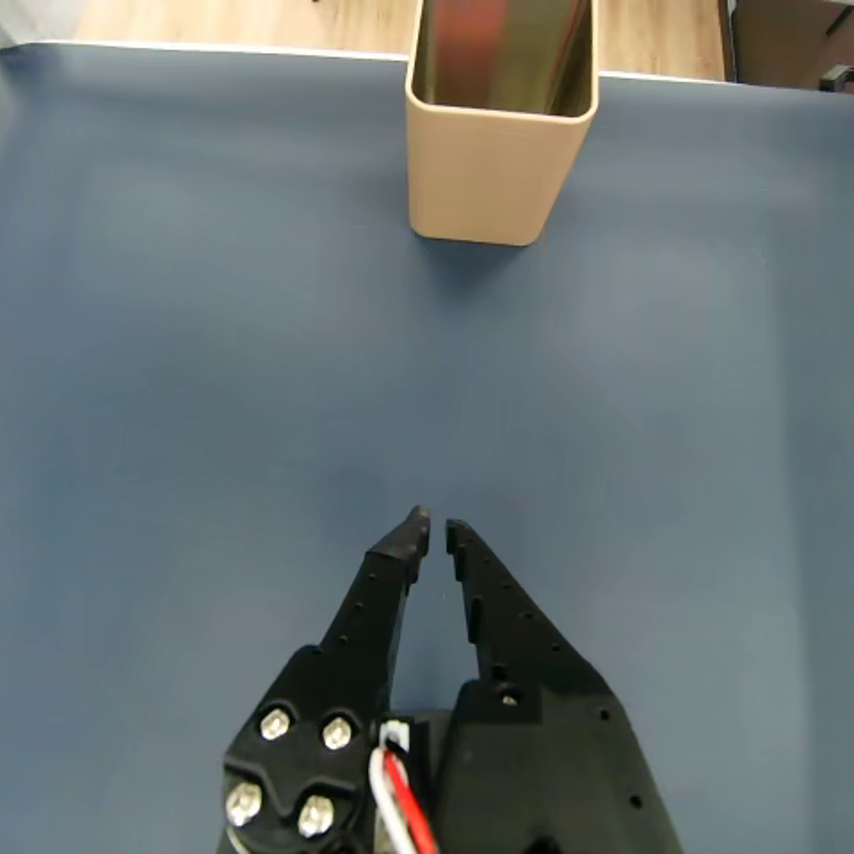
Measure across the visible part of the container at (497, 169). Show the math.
Physical span ≈ 7.5 cm
Edge pixels: (406, 123), (591, 123)
Span in the image = 591 - 406 = 185 px
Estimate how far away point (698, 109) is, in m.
0.262
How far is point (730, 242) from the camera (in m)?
0.246
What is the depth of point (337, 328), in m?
0.235
